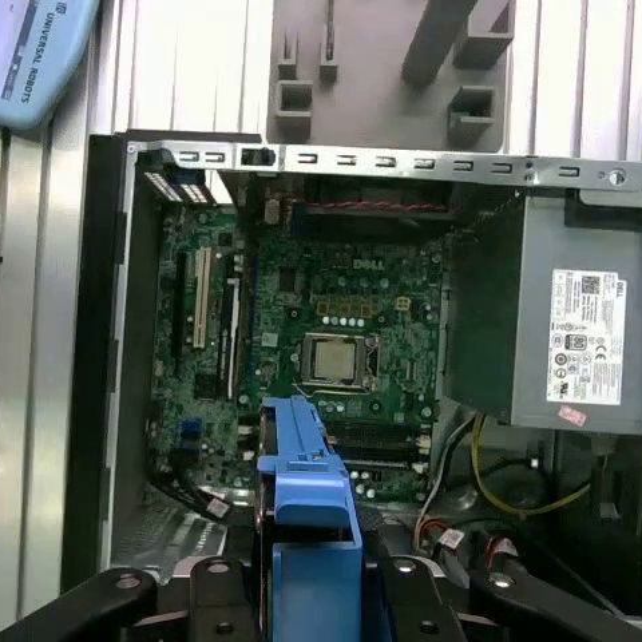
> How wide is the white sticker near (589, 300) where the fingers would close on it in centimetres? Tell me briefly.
Probably around 4.3 cm.
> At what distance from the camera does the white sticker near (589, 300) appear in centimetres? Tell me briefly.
Roughly 31.3 cm from the viewpoint.
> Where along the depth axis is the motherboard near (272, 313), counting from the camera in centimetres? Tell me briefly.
Maybe 46.8 cm.
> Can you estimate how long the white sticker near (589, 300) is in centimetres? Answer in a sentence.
That's around 7.8 cm.
